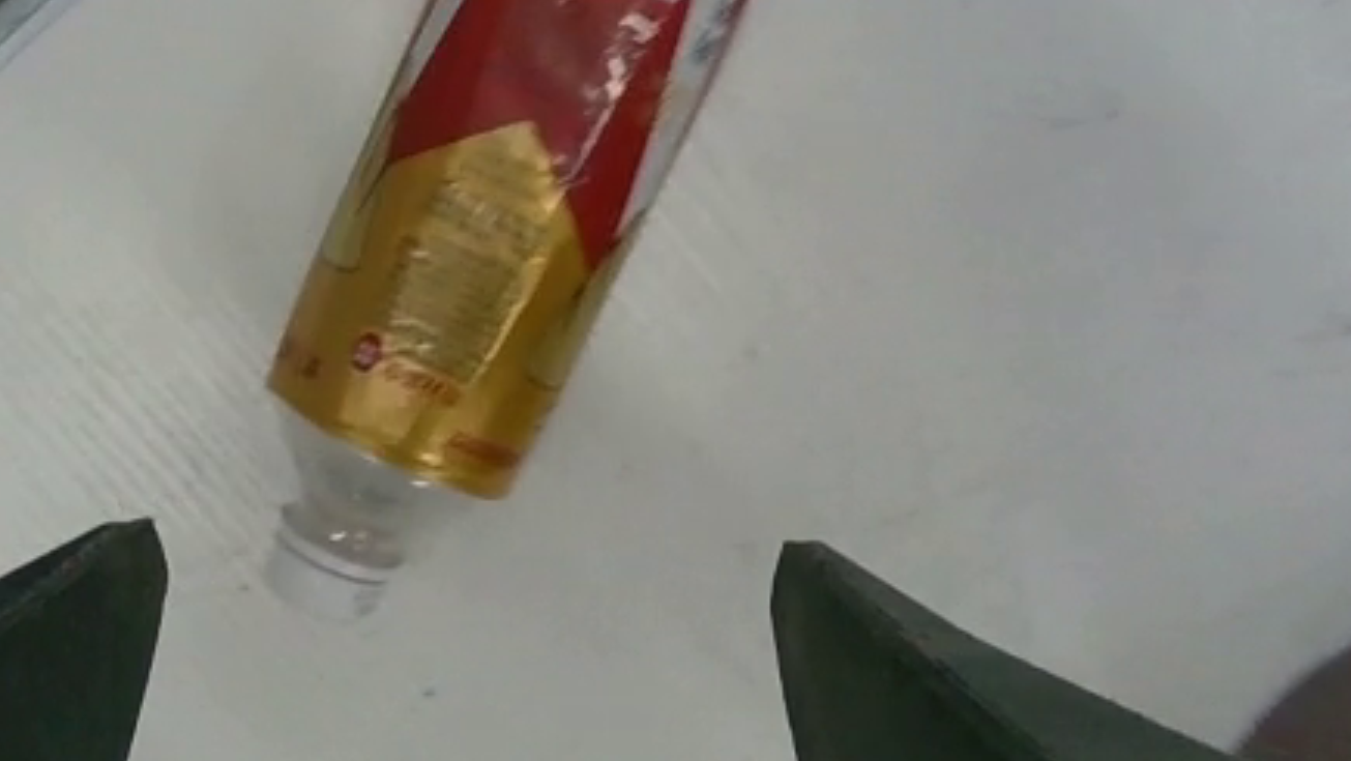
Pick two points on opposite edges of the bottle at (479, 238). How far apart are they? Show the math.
Real span: about 6.2 cm
Opposite edges: (351, 176), (603, 299)
Apparent span = sqrt((603 - 351)^2 + (299 - 176)^2) = 280 px
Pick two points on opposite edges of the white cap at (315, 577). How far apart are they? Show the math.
Real span: about 2.8 cm
Opposite edges: (269, 558), (378, 603)
Apparent span = sqrt((378 - 269)^2 + (603 - 558)^2) = 118 px
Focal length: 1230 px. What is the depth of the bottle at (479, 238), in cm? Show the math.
Distance = focal length * real span / apparent span = 1230 * 6.2 / 280 = 27.2 cm
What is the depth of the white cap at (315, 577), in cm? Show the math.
Distance = focal length * real span / apparent span = 1230 * 2.8 / 118 = 29.2 cm
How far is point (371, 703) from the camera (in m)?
0.346
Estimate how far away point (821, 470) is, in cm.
33.9
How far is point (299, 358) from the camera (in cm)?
27.6
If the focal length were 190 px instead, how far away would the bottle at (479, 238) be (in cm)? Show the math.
Distance = focal length * real span / apparent span = 190 * 6.2 / 280 = 4.2 cm
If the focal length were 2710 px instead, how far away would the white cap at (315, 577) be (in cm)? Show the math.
Distance = focal length * real span / apparent span = 2710 * 2.8 / 118 = 64.3 cm
